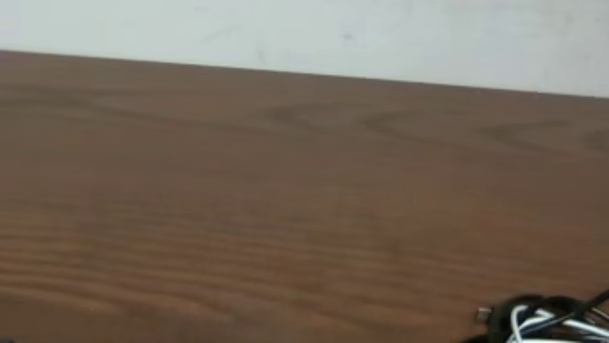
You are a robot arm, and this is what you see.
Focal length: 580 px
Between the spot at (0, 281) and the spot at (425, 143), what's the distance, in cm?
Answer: about 32.9 cm
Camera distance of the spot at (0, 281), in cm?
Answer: about 32.4 cm
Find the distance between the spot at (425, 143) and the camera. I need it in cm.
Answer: about 49.0 cm
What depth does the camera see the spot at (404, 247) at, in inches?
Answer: about 14.7 in
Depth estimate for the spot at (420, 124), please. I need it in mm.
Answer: about 517 mm
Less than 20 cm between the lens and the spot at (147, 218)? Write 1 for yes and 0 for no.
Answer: 0
